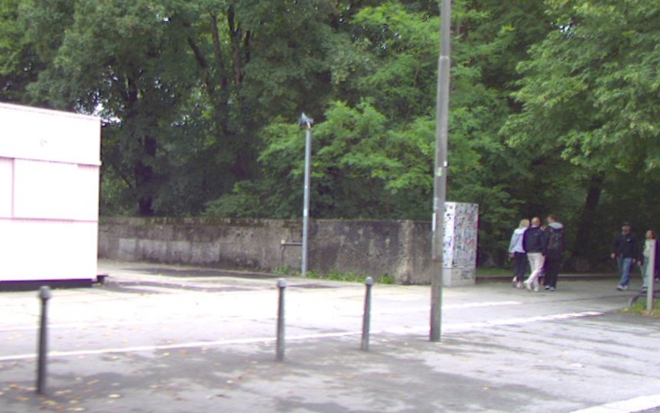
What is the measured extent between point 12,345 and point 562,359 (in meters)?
6.35

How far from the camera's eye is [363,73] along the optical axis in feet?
76.8

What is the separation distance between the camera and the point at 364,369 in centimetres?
882

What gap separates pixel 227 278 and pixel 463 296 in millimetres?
5065

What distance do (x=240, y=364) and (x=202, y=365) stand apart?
1.32 feet

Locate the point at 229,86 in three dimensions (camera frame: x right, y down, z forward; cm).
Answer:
(-320, -366, 2699)

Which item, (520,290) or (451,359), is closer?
(451,359)

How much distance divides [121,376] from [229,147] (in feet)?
66.8

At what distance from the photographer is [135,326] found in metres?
10.2

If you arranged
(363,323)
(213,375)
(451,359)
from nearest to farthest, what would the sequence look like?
(213,375)
(451,359)
(363,323)

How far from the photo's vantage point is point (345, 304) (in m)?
15.1

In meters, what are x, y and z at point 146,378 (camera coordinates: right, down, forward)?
(-1.61, 1.47, 7.28)

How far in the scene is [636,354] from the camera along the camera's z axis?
11574mm

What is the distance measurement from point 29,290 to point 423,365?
7.59m

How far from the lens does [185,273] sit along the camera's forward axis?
20.5 metres

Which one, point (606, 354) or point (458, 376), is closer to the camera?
point (458, 376)

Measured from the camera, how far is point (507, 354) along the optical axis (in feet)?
35.2

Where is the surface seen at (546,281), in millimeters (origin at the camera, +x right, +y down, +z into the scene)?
(5099, 1805, 22384)

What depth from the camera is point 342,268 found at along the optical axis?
21.8 m

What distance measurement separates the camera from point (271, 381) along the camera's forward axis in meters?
7.75

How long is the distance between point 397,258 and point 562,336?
26.4ft

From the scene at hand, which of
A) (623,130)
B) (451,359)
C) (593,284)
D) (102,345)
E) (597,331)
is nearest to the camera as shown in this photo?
(102,345)

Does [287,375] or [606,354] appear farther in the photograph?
[606,354]
